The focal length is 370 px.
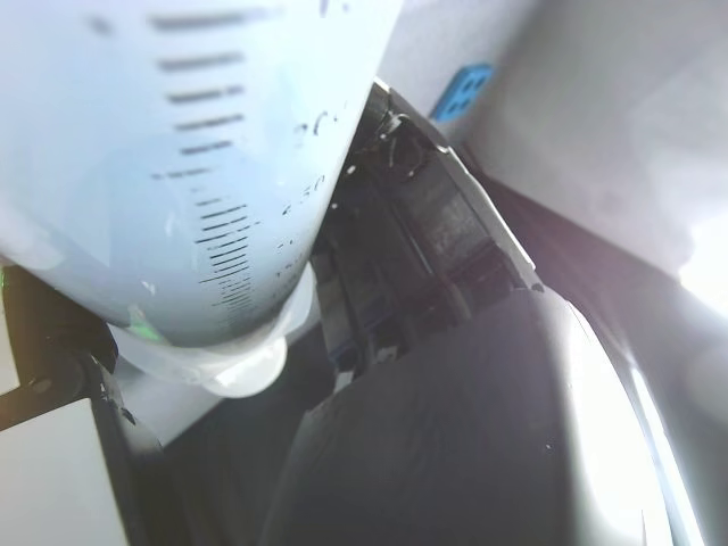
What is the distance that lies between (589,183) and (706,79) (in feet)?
0.467

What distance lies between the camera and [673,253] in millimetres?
434

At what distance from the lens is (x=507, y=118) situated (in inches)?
16.71

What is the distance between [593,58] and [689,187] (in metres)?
0.163

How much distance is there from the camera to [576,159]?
42.0 cm

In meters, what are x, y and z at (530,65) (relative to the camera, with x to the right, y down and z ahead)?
(0.140, -0.223, 0.369)

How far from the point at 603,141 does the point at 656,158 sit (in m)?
0.053

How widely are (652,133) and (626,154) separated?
3.0cm

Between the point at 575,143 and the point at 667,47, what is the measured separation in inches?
4.49

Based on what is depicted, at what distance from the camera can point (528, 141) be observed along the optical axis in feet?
1.419

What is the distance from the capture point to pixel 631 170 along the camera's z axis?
1.292 ft

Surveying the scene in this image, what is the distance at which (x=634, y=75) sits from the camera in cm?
33.1

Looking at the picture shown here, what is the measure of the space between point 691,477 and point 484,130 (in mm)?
515

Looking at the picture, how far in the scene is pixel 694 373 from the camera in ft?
1.677

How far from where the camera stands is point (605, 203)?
17.31 inches

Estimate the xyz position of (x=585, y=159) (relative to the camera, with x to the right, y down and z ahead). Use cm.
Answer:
(21.7, -14.5, 41.4)

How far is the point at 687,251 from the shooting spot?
1.384 ft

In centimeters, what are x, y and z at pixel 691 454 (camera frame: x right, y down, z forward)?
(40.0, 21.7, 48.8)
